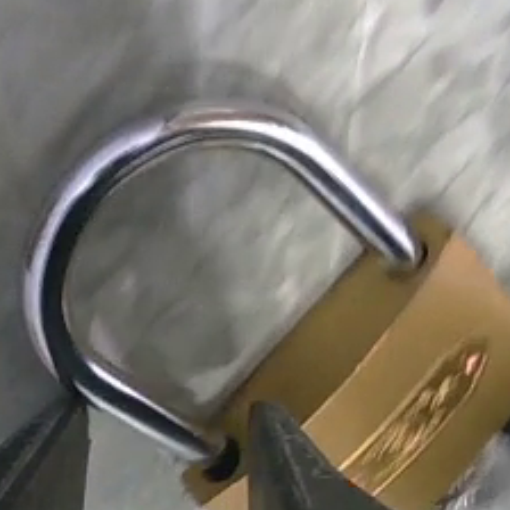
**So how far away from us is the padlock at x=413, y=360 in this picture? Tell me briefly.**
0.159 m from the camera.

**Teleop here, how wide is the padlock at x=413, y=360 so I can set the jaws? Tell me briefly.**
0.057 m, roughly.

